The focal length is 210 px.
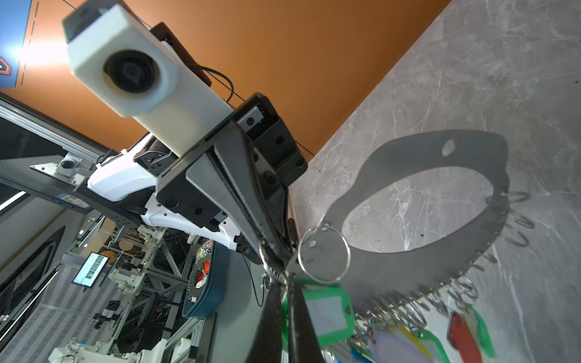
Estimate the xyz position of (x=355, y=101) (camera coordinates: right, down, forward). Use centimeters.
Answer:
(19.8, -23.1, 65.0)

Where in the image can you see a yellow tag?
(412, 341)

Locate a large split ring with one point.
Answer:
(346, 255)

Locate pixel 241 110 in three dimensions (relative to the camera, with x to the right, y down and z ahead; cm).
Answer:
(-3.6, -4.9, 15.2)

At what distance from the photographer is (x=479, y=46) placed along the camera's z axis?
37.9 cm

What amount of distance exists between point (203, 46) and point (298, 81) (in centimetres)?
26.4

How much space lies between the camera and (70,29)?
87 millimetres

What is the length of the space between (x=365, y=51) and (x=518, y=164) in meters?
0.454

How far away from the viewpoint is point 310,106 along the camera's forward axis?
647 mm

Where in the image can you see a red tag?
(464, 333)

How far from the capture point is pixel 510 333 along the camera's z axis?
211mm

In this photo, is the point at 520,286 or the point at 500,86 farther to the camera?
the point at 500,86

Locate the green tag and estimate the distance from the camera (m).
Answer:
(328,313), 0.093 m

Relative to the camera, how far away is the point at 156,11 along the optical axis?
484 millimetres

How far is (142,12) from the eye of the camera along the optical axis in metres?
0.480

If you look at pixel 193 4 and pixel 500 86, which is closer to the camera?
pixel 500 86

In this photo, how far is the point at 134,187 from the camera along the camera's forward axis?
0.336 metres

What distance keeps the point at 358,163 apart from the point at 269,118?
377 millimetres

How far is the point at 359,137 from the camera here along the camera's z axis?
0.532 m

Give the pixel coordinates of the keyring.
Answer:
(415, 268)

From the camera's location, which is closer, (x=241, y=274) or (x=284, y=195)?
(x=284, y=195)

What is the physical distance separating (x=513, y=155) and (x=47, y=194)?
93.1 centimetres
